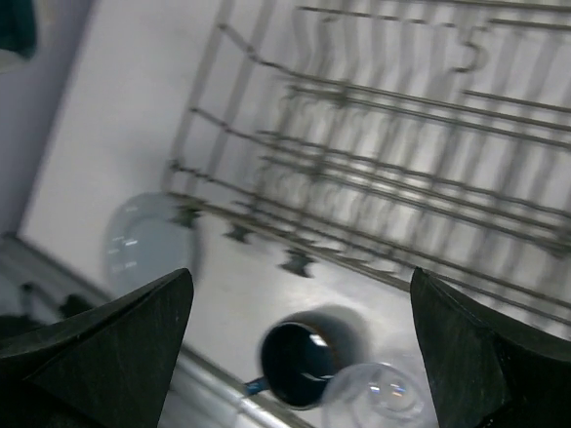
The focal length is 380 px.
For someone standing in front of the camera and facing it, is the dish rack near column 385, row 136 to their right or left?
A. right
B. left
B.
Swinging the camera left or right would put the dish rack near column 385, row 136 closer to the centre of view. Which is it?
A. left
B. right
B.
